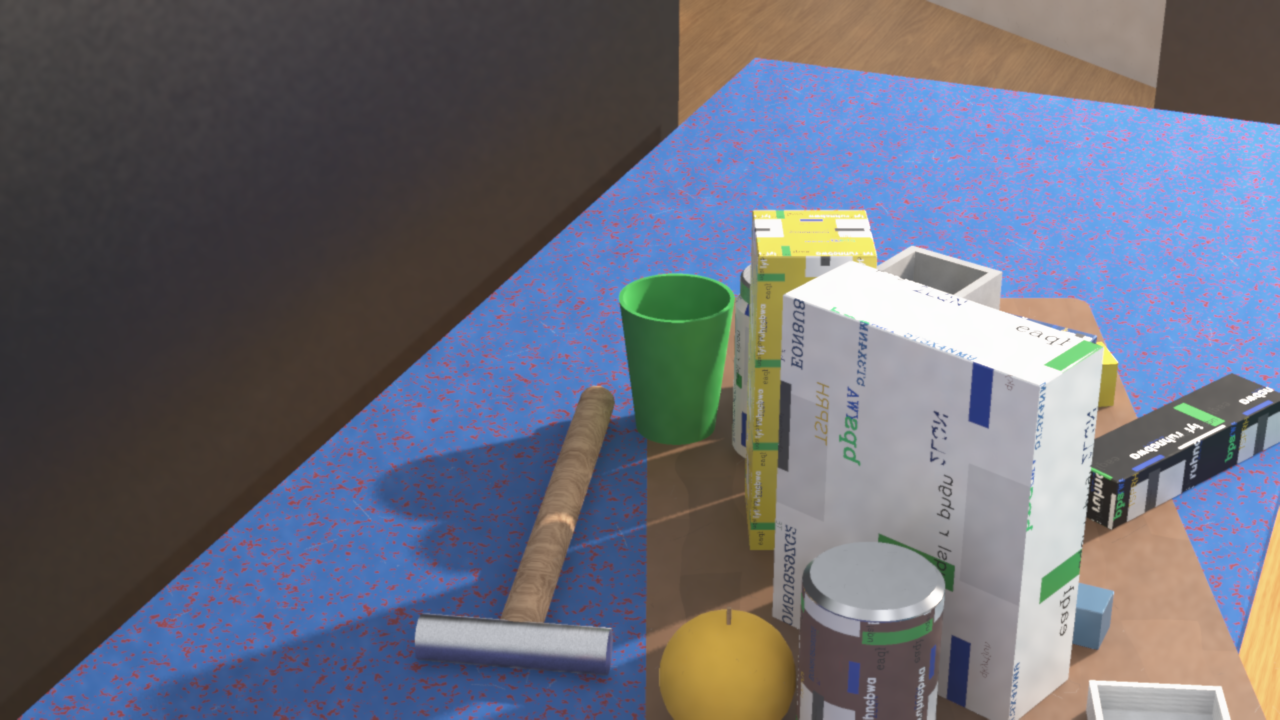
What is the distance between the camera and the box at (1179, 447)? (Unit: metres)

1.39 m

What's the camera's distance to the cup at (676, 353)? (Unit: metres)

1.42 m

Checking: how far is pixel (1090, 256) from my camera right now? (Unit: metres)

1.75 m

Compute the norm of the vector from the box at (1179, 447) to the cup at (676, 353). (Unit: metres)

0.33 m

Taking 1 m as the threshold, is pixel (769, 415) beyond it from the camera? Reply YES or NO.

YES

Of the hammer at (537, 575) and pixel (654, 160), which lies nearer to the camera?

The hammer at (537, 575)

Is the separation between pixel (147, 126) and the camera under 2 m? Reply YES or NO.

YES

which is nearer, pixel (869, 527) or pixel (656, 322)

Pixel (869, 527)

